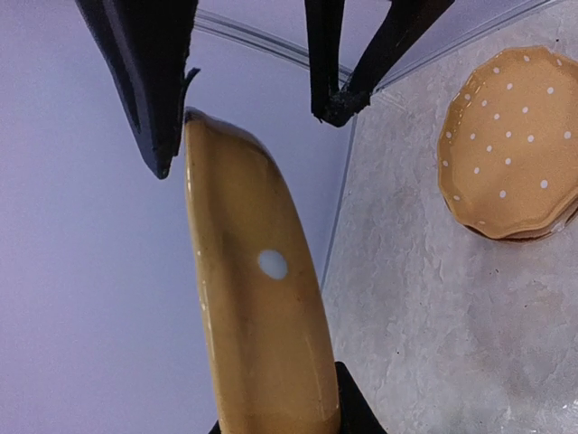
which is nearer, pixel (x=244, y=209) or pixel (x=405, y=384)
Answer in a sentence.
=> The nearer to the camera, of pixel (x=244, y=209) and pixel (x=405, y=384), is pixel (x=244, y=209).
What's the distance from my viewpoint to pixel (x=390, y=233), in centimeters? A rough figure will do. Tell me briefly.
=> The depth at pixel (x=390, y=233) is 44 cm.
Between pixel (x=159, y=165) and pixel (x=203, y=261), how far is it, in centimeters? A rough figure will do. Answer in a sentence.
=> Pixel (x=159, y=165) lies at a distance from pixel (x=203, y=261) of about 3 cm.
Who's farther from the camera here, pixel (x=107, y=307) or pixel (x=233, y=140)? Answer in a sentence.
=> Comparing pixel (x=107, y=307) with pixel (x=233, y=140), the object at greater depth is pixel (x=107, y=307).
